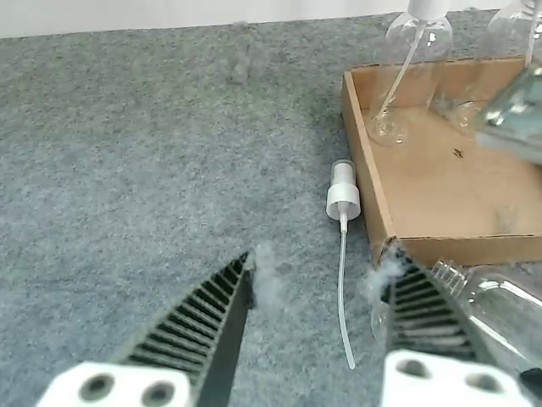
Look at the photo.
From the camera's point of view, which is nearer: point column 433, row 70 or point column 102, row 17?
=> Point column 433, row 70, I think.
